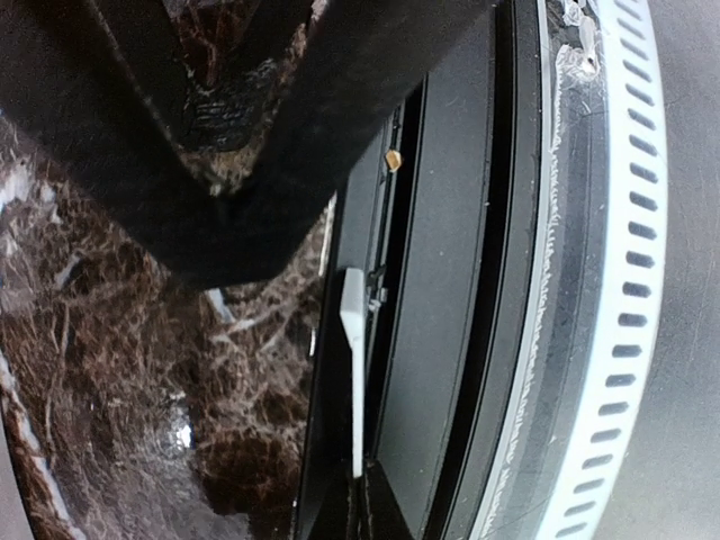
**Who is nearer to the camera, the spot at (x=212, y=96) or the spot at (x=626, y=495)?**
the spot at (x=212, y=96)

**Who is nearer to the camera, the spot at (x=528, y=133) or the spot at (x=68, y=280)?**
the spot at (x=68, y=280)

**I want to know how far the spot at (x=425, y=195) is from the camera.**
about 0.098 m

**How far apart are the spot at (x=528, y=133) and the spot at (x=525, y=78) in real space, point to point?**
about 0.019 m

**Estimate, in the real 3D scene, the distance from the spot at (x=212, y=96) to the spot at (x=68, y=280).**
about 0.060 m

